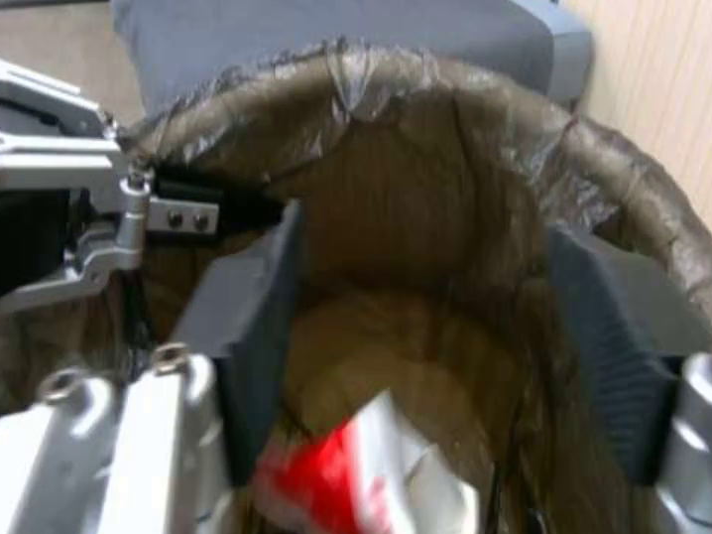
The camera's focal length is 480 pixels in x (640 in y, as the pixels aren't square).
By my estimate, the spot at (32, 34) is 1641 millimetres from the camera.
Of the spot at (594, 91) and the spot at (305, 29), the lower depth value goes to the spot at (305, 29).
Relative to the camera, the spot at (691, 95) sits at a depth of 777 millimetres.
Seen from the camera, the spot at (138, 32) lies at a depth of 750 millimetres.
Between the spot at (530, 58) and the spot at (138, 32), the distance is 629 millimetres.
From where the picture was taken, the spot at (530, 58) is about 822 millimetres away.
